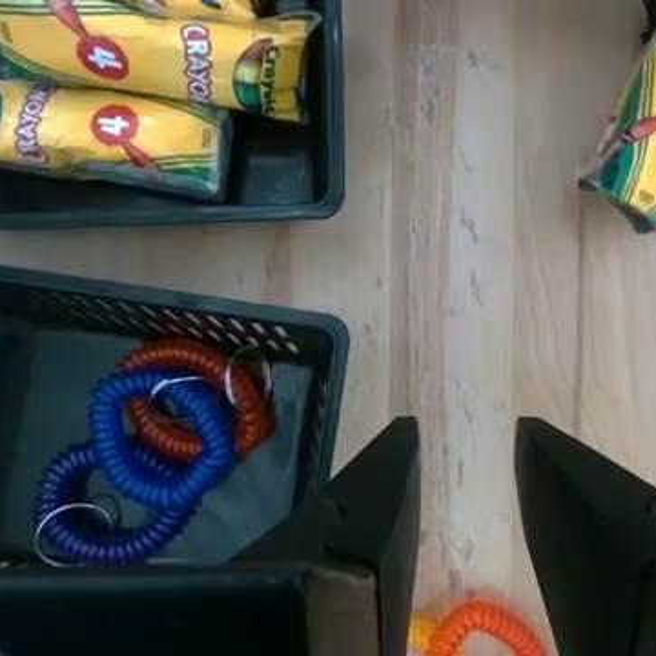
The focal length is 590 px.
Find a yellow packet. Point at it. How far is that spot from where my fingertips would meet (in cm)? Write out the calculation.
Where the fingertips would meet: pixel (465, 436), depth ≈ 11.0 cm
Yellow packet: pixel (75, 42), depth ≈ 17.8 cm
Forward = object depth − fingertip depth = 17.8 − 11.0 = 6.8 cm
Right of the fingertips ≈ -11.2 cm
Down from the fingertips ≈ -10.8 cm
Straight-line distance = √(forward² + right² + down²) = √(6.8² + (-11.2)² + (-10.8)²) = 17.0 cm
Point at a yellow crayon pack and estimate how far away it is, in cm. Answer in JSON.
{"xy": [631, 170], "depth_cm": 20.0}
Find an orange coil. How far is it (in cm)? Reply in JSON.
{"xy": [170, 354], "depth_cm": 20.6}
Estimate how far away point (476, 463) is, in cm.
22.1
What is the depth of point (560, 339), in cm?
22.4
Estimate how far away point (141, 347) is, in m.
0.210
